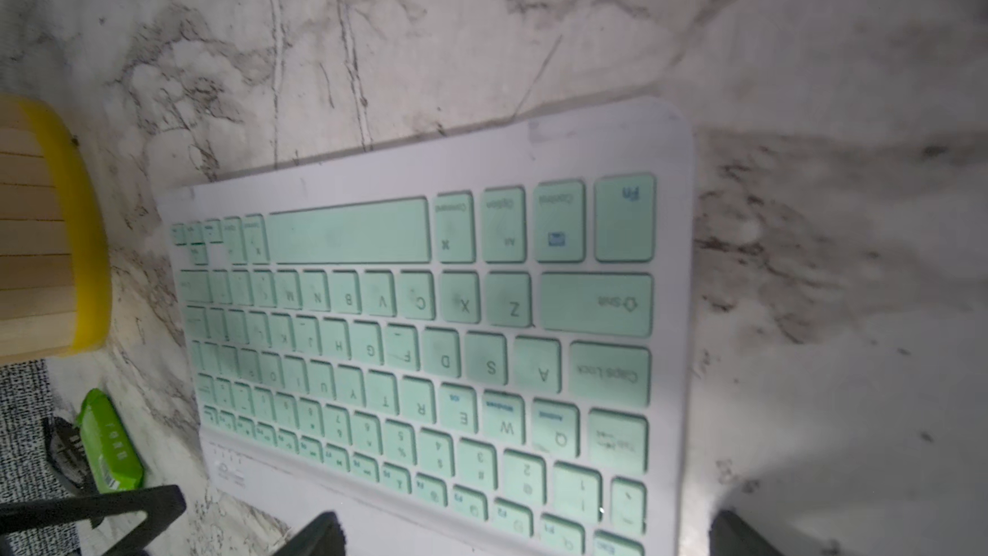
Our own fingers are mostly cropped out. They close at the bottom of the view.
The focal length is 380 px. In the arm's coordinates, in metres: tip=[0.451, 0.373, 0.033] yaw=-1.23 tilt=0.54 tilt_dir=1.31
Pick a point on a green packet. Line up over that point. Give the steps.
Green packet: at (110, 454)
Going straight down, the gripper lands at: (562, 498)
Error right in the picture ≈ -0.329 m
Error up in the picture ≈ -0.062 m, after correcting for the viewing angle (in raw pixels, the point is above the landing spot)
Picture right, in the arm's axes = (cos(yaw), sin(yaw)) = (cos(-1.23), sin(-1.23)) = (0.334, -0.942)
Picture up, in the arm's axes = (-sin(yaw), cos(yaw)) = (0.942, 0.334)
Move = error right × picture right + error up × picture up = -0.329 × (0.334, -0.942) + (-0.062) × (0.942, 0.334) = (-0.168, 0.289) m
Goal = tip + move = (0.451, 0.373) + (-0.168, 0.289) = (0.283, 0.662) m
Distance to move = √((-0.168)² + 0.289²) = 0.334 m
Lined up before the move (within 0.02 m)? 0.334 ≥ 0.02, so no
